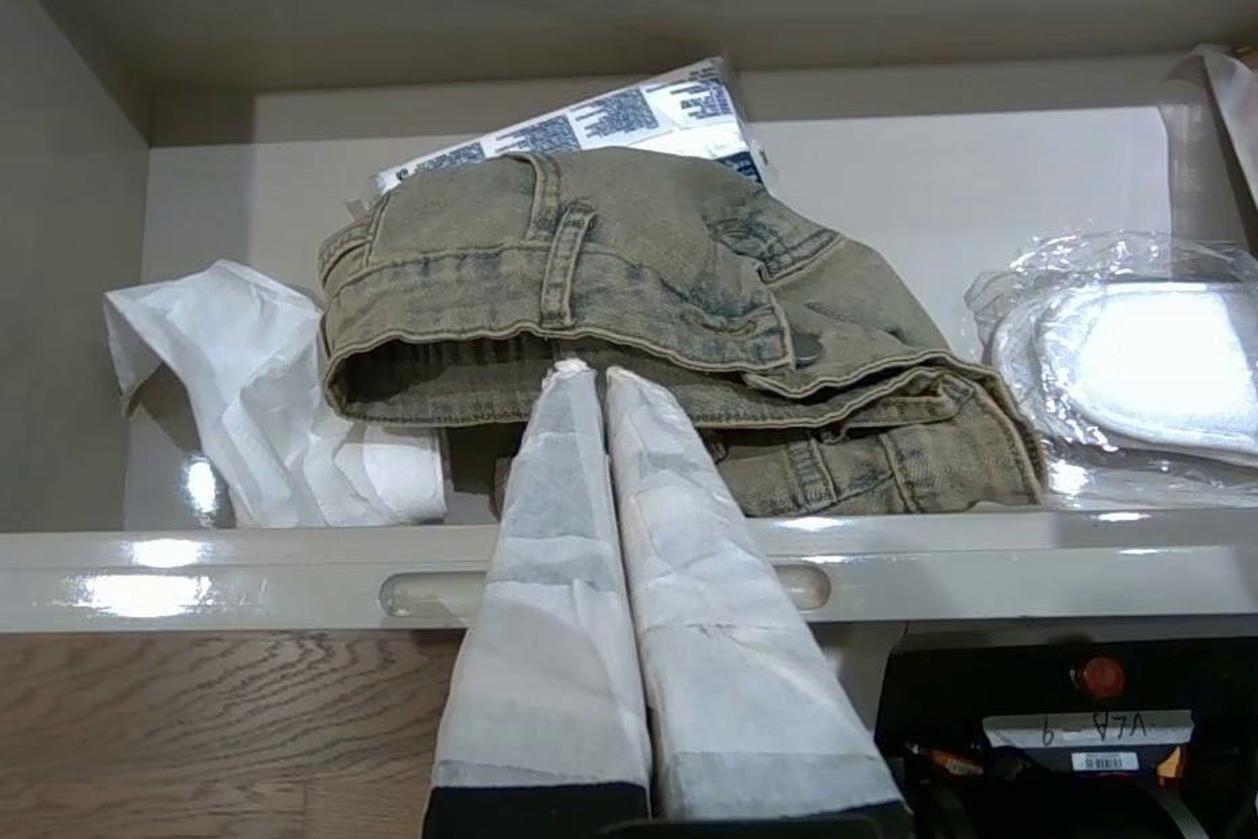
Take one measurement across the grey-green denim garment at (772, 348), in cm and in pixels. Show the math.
Physical span ≈ 27.8 cm
Edge pixels: (327, 240), (1013, 407)
Span in pixels = √((1013 − 327)² + (407 − 240)²) = 706 px
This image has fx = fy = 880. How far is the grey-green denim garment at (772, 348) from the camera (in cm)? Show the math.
Depth = focal length × physical span ÷ span in pixels = 880 × 27.8 ÷ 706 = 34.7 cm
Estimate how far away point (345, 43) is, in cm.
47.2
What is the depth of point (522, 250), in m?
0.337
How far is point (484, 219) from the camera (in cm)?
35.2
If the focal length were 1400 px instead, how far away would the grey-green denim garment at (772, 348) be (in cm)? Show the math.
Depth = focal length × physical span ÷ span in pixels = 1400 × 27.8 ÷ 706 = 55.1 cm
